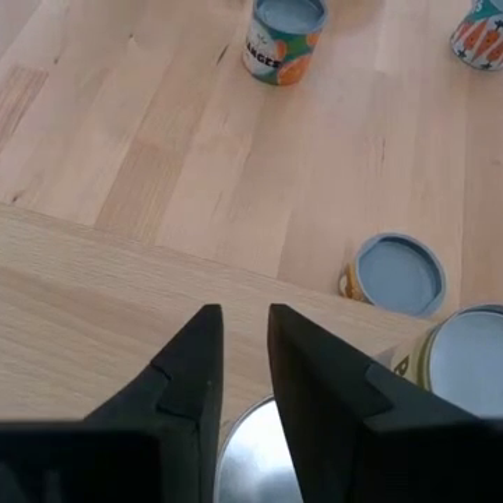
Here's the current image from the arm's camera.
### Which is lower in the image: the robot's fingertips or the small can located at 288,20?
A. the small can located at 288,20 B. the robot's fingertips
B

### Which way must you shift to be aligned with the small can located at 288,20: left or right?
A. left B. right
B

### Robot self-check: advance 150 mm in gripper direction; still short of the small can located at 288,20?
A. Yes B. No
A

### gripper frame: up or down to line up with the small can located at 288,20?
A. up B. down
A

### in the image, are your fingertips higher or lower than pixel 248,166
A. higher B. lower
B

